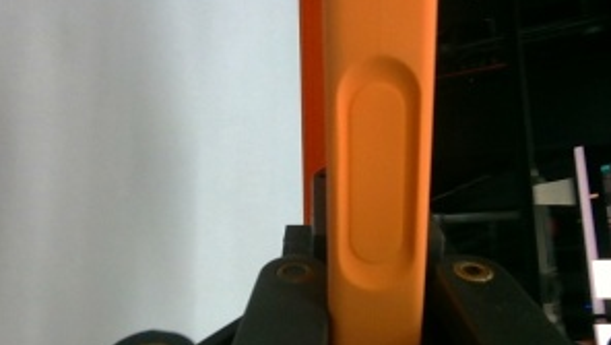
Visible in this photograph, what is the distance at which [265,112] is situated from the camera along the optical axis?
25.7 cm

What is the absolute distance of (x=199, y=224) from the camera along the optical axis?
201mm

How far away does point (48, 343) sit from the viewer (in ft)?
0.46

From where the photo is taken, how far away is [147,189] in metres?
0.18

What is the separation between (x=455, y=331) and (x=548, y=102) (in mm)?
1785

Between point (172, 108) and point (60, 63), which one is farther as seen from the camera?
point (172, 108)

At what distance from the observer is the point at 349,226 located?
0.06 metres

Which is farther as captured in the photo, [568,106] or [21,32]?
[568,106]

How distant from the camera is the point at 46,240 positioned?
0.465 feet

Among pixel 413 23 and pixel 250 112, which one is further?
pixel 250 112

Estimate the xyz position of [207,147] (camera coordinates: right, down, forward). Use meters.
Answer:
(-0.045, -0.012, 0.211)

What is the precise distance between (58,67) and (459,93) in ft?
6.35

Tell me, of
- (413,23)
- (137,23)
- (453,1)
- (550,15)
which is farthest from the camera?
(550,15)

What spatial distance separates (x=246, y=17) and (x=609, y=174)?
61.89 inches

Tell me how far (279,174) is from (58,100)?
0.13 meters

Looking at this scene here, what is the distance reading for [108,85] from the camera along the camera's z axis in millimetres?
168

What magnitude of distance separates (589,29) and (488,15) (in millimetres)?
619

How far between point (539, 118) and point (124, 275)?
1.64m

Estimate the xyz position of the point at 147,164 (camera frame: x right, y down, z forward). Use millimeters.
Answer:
(-62, -3, 180)

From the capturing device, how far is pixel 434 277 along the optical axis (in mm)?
73

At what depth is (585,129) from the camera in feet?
4.85

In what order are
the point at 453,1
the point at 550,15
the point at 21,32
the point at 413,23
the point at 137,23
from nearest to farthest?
the point at 413,23
the point at 21,32
the point at 137,23
the point at 453,1
the point at 550,15

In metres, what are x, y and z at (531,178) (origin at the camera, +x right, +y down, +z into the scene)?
(0.538, 0.015, 1.044)
